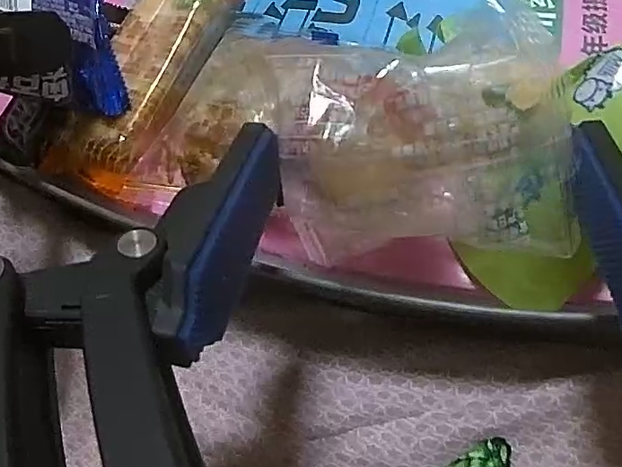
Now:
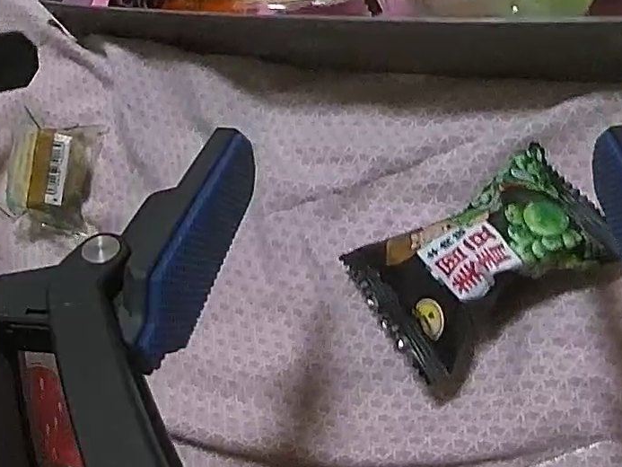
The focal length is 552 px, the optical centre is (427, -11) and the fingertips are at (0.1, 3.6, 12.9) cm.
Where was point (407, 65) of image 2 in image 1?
[339, 297]
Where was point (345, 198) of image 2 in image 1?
[248, 458]
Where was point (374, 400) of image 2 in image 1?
out of view
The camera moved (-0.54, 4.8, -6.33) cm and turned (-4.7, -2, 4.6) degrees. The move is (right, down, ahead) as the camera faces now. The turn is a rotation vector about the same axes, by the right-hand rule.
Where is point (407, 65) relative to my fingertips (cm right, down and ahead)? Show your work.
In image 1: (339, 297)
Lens distortion: too large to triangulate
Depth by eye ≈ 20.0 cm
Right of the camera = (x - centre x) * depth / focal length = (407 - 427) * 20.0 / 552 = -0.7 cm
Down from the camera = (y - centre y) * depth / focal length = (65 - (-11)) * 20.0 / 552 = 2.8 cm
Offset = (right, down, depth) - fingertips = (-0.7, 2.8, 20.0) - (0.1, 3.6, 12.9) = (-0.8, -0.8, 7.1) cm
Between the fingers? no
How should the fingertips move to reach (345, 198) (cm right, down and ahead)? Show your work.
In image 1: (248, 458)
Lens distortion: too large to triangulate
Depth by eye ≈ 17.6 cm
Right of the camera ≈ -2.8 cm
Down from the camera ≈ 7.1 cm
Offset = (right, down, depth) - fingertips = (-2.8, 7.1, 17.6) - (0.1, 3.6, 12.9) = (-2.9, 3.5, 4.7) cm
Between the fingers? no
